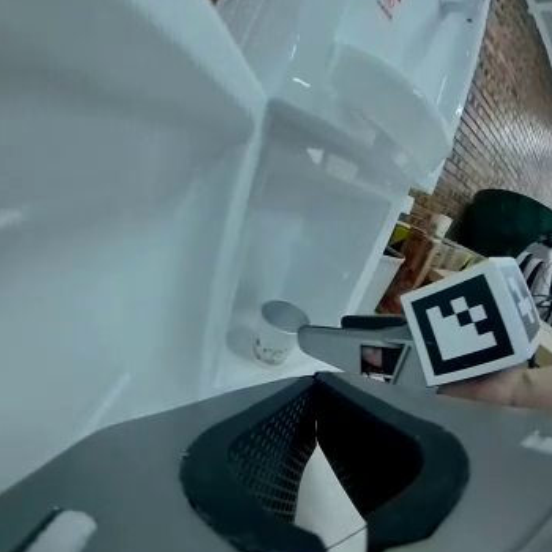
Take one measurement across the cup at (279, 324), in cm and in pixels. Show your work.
True size ~ 9.1 cm
Opposite edges: (262, 360), (290, 303)
Apparent size = sqrt((290 - 262)**2 + (360 - 303)**2) = 64 px
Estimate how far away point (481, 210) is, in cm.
119.6
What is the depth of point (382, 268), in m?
0.630
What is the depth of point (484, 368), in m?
0.118
